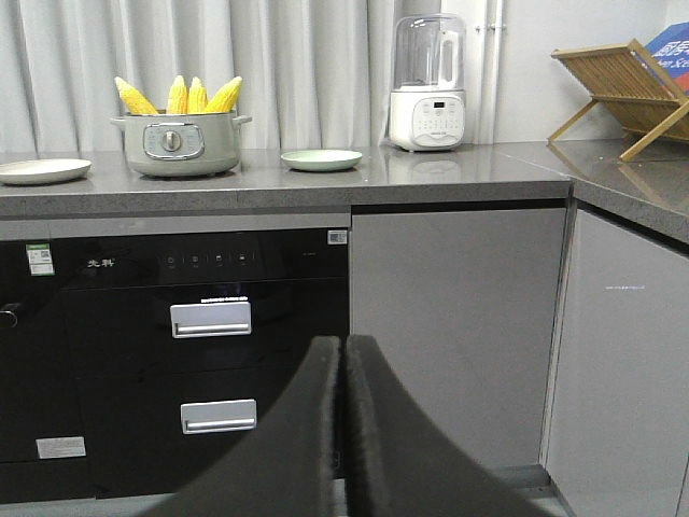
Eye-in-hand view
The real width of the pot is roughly 12cm.
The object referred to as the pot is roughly 23cm long.
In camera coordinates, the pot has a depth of 107cm.
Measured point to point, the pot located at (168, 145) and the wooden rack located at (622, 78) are 110cm apart.
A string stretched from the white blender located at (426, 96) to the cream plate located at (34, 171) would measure 95cm.
